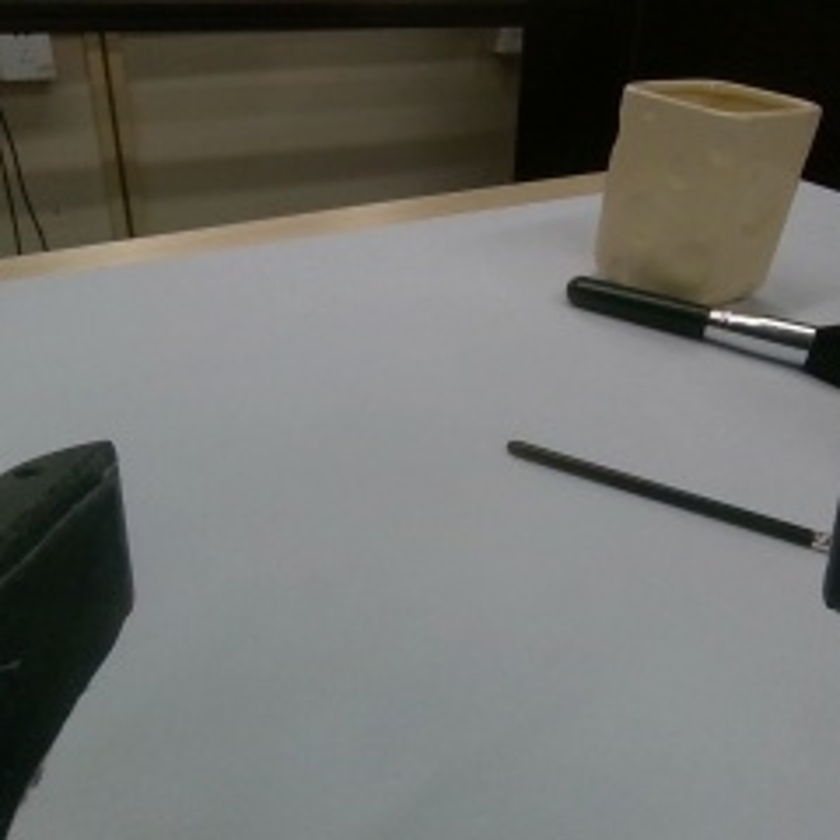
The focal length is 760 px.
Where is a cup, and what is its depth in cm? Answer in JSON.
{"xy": [715, 141], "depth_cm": 37.1}
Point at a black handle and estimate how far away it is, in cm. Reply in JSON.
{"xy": [663, 313], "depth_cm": 40.2}
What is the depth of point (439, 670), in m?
0.217
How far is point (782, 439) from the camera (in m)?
0.327
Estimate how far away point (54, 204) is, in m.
1.409
